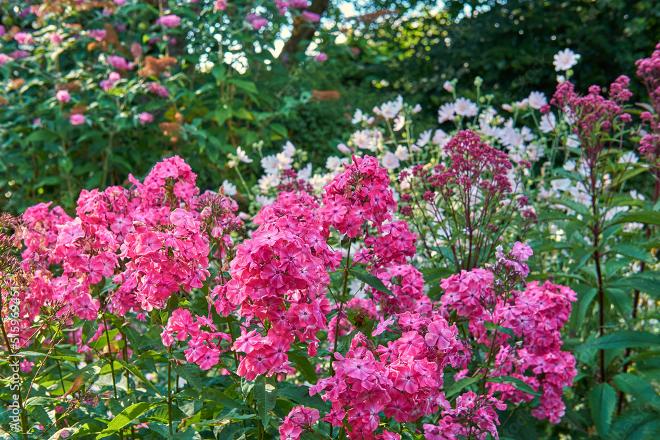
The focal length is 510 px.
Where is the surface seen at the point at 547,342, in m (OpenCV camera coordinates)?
(0.76, 0.43, 1.79)

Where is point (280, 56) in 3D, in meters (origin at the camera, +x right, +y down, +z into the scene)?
(-0.63, -2.07, 6.45)

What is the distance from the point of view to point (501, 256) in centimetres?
165

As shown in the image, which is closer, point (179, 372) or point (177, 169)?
point (179, 372)

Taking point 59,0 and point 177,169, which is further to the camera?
point 59,0

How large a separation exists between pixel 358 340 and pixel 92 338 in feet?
3.48

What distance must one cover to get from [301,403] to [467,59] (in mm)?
7816

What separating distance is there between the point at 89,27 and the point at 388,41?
6.00 metres

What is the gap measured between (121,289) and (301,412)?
606mm

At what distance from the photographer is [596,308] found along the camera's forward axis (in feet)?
11.4

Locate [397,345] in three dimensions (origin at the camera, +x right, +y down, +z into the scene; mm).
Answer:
(168, 314, 1271)

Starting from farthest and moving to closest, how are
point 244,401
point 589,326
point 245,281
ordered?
1. point 589,326
2. point 244,401
3. point 245,281

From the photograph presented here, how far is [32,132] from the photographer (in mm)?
4453

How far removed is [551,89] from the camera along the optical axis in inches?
316

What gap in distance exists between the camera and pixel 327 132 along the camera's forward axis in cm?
582

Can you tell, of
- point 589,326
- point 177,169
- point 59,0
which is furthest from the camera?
point 59,0

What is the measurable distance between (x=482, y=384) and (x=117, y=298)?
3.95 feet

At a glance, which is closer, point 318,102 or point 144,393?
point 144,393

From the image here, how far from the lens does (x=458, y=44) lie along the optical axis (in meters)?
8.50

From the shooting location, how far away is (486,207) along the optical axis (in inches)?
82.6

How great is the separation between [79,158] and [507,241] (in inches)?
149

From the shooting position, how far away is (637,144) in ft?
11.3

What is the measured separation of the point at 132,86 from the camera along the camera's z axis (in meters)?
4.25
